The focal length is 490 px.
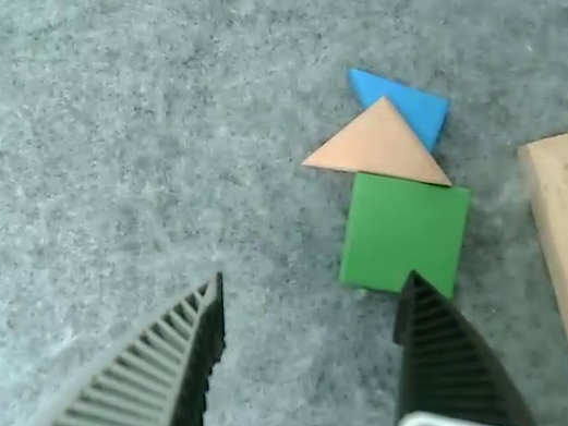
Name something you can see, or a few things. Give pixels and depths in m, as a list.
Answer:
- green square (406, 231): 0.138 m

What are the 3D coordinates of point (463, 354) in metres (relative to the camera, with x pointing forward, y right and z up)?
(0.096, 0.035, -0.027)

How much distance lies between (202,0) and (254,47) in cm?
2.4

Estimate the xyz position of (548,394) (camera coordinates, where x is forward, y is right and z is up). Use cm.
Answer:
(14.4, 7.7, -5.3)

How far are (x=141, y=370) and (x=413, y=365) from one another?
5.1 cm

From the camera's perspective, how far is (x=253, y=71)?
0.158 m

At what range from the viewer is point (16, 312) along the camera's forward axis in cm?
15.4

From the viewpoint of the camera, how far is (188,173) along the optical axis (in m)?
0.156

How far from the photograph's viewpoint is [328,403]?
0.146 meters

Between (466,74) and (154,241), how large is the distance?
0.110 m

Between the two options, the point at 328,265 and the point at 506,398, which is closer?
the point at 506,398

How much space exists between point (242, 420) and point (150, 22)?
0.425ft

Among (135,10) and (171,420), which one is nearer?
(171,420)

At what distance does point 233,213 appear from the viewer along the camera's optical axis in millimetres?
154

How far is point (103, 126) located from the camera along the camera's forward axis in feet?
0.524

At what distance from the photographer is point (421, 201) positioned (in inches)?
5.44

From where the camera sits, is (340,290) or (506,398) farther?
(340,290)

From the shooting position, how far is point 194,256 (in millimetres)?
153
